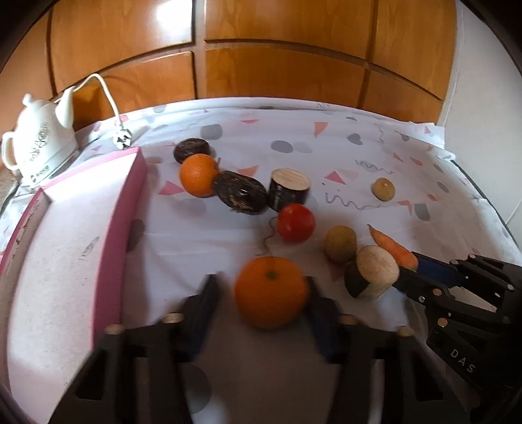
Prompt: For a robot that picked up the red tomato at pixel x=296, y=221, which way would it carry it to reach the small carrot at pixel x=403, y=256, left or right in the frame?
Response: right

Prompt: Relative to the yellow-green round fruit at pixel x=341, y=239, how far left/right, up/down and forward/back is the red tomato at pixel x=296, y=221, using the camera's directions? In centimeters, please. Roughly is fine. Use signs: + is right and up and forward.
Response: (-3, 1, 1)

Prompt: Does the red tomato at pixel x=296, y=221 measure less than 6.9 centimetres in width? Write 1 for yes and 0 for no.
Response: 1

